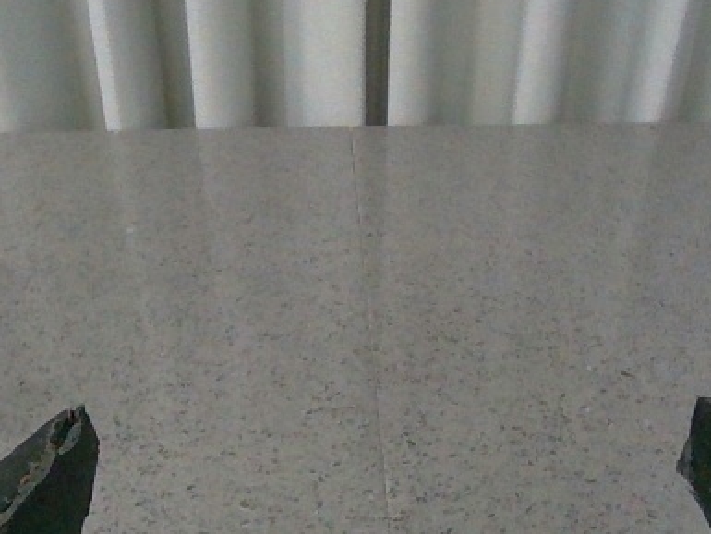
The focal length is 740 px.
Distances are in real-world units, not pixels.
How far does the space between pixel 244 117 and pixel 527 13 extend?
0.274 metres

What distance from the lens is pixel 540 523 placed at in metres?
0.294

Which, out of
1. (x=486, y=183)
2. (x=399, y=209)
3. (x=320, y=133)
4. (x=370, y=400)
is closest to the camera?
(x=370, y=400)

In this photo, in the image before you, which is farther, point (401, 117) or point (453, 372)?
point (401, 117)

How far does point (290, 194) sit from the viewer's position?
554 mm

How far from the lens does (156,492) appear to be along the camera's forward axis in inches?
11.87

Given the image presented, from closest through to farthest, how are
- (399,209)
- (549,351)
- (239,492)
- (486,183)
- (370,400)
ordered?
(239,492) → (370,400) → (549,351) → (399,209) → (486,183)

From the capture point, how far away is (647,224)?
51.9cm

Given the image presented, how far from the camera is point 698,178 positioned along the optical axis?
58.9 cm

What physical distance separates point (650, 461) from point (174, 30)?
21.44 inches

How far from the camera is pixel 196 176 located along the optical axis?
58.2 centimetres

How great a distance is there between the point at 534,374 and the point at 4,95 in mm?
548

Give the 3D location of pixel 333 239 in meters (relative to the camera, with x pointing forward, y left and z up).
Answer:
(0.494, 0.015, 0.019)

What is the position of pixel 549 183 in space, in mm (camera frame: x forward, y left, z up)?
(576, -149, 64)

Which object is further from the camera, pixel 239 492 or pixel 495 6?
pixel 495 6

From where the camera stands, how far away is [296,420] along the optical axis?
0.341m

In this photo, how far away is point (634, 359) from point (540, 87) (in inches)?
14.57

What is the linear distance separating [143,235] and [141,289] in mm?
70

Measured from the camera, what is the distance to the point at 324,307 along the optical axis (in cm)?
42.3

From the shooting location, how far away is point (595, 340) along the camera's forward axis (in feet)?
1.313

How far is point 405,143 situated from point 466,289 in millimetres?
237

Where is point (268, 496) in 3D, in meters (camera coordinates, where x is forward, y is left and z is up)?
(0.303, 0.036, -0.095)

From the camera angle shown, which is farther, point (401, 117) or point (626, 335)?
point (401, 117)
